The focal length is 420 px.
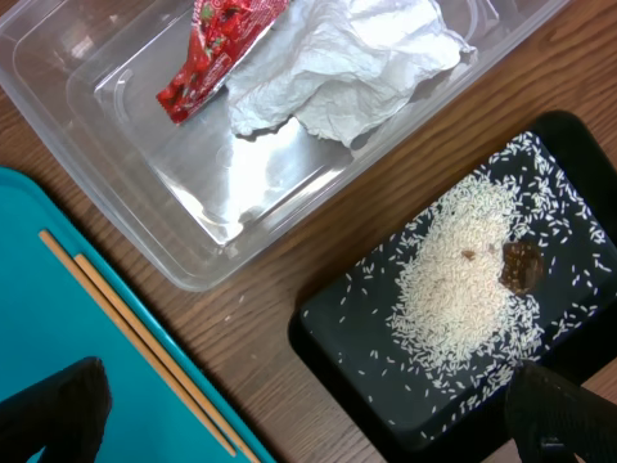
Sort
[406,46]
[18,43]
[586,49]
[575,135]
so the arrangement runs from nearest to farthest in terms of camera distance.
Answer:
[18,43] < [406,46] < [575,135] < [586,49]

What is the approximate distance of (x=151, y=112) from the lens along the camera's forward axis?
12.71 inches

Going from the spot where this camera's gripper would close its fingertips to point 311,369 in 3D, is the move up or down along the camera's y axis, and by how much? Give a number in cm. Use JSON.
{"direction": "down", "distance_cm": 7.6}

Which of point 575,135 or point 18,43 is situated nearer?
point 18,43

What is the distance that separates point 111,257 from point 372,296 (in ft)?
0.70

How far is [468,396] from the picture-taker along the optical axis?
35.9 cm

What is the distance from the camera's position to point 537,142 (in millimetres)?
341

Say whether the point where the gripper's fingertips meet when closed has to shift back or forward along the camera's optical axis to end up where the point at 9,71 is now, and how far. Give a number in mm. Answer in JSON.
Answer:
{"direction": "forward", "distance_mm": 128}

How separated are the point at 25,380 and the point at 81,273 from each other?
10.3 centimetres

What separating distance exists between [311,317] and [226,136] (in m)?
0.16

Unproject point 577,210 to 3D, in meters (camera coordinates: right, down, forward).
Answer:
(0.226, -0.018, 0.348)

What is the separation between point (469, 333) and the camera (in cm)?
35.2

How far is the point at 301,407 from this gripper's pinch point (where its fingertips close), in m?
0.28

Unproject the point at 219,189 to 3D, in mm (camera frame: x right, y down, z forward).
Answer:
(-72, -33, 334)

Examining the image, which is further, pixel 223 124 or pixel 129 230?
pixel 223 124

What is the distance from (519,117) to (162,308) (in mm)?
334

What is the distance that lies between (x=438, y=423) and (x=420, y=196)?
197 mm

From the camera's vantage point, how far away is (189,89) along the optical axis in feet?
0.97

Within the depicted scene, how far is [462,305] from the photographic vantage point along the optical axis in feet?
1.15

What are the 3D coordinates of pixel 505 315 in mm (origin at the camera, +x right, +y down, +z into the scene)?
(167, 71, 353)

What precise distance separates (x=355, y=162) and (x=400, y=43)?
0.09 m

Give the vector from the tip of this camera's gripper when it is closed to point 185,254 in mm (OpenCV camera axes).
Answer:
(-94, -17, 228)

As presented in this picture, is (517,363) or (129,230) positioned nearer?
(129,230)

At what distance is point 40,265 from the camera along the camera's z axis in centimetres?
32.9

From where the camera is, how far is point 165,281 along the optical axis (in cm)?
33.9

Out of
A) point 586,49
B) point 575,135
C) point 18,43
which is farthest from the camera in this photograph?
point 586,49

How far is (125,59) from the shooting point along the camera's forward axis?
315 mm
